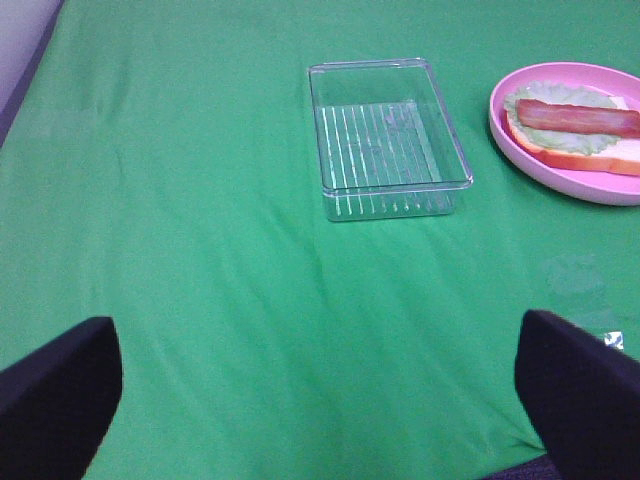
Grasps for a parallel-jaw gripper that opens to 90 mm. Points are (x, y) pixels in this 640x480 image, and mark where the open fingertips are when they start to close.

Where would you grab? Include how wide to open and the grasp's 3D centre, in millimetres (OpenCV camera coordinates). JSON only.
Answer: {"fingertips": [[419, 133], [454, 123]], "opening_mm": 43, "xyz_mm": [126, -95, 524]}

